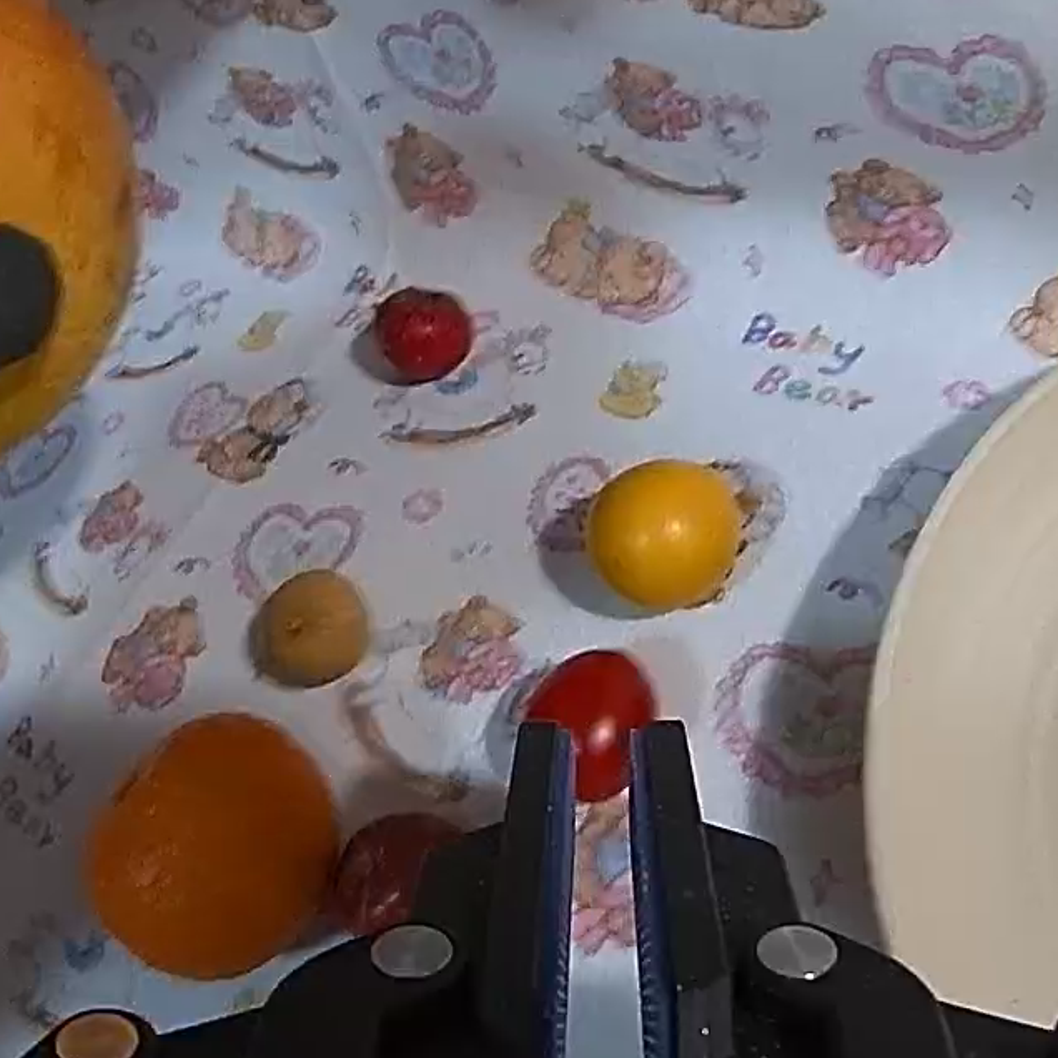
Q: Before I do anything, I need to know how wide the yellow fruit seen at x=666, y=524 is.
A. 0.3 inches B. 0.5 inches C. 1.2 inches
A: C
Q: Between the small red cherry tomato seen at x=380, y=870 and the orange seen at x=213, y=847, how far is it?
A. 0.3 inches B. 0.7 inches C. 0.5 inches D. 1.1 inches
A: D
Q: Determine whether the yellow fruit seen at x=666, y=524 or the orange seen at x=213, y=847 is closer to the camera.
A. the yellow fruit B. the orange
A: B
